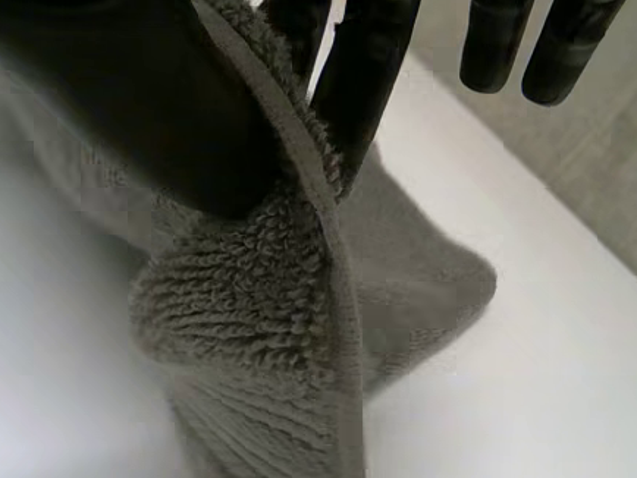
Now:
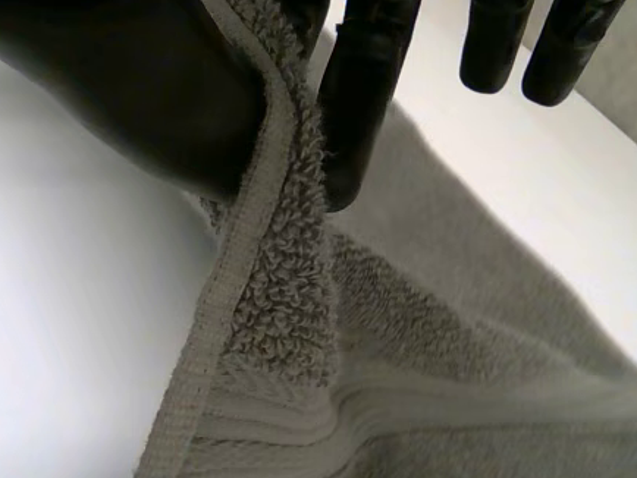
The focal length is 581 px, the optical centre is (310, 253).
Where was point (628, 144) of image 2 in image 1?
[575, 223]
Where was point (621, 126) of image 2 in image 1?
[568, 204]
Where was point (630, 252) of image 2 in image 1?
[580, 347]
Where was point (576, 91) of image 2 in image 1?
[523, 164]
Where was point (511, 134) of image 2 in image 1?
[460, 209]
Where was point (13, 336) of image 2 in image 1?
out of view
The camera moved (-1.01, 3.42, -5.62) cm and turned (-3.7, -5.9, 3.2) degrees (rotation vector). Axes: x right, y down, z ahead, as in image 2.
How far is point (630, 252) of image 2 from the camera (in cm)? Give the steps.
In image 1: (580, 347)
Lens distortion: small
Without the rotation = (580, 347) rotated by (3.7, 5.9, -3.2) degrees = (658, 295)
Shift in y = 295 − 252 = 43 px
Pixels from centre = 295 − 253 = 42 px
Depth = (focal length × move down − pixels from centre × move ahead) ÷ shift = (581 × 3.42 − 42 × (-5.62)) ÷ 43 = (1987.02 − (-236.04)) ÷ 43 = 2223.06 ÷ 43 = 51.7 cm
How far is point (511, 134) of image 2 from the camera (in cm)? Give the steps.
In image 1: (460, 209)
Lens distortion: small
Without the rotation = (460, 209) rotated by (3.7, 5.9, -3.2) degrees = (523, 159)
Shift in y = 159 − 134 = 25 px
Pixels from centre = 159 − 253 = -94 px
Depth = (focal length × move down − pixels from centre × move ahead) ÷ shift = (581 × 3.42 − (-94) × (-5.62)) ÷ 25 = (1987.02 − 528.28) ÷ 25 = 1458.74 ÷ 25 = 58.3 cm
